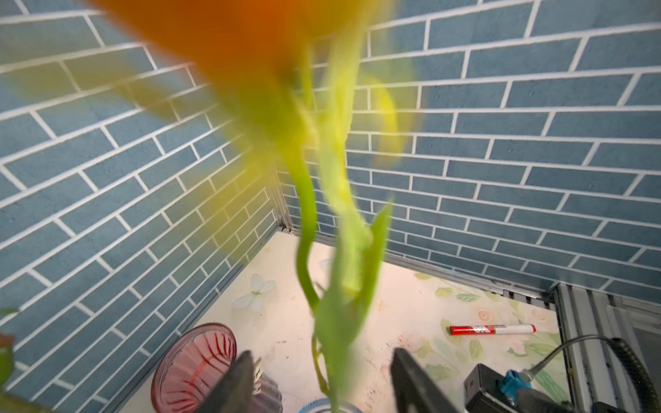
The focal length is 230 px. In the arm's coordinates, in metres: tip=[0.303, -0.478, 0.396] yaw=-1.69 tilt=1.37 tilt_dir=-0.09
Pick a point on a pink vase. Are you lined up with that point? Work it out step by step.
Pink vase: pixel (195, 365)
Going straight down, the gripper lands: below the picture
Gap right in the picture: about -0.184 m
Gap up in the picture: about 0.087 m
Picture right, in the arm's axes = (cos(yaw), sin(yaw)) = (cos(-1.69), sin(-1.69)) = (-0.119, -0.993)
Picture up, in the arm's axes = (-sin(yaw), cos(yaw)) = (0.993, -0.119)
Move = gap right * picture right + gap up * picture up = -0.184 * (-0.119, -0.993) + 0.087 * (0.993, -0.119) = (0.108, 0.172) m
Goal = tip + move = (0.303, -0.478) + (0.108, 0.172) = (0.411, -0.306) m
Distance to move = sqrt(0.108^2 + 0.172^2) = 0.203 m
Lined up (within 0.02 m)? 0.203 >= 0.02, so no
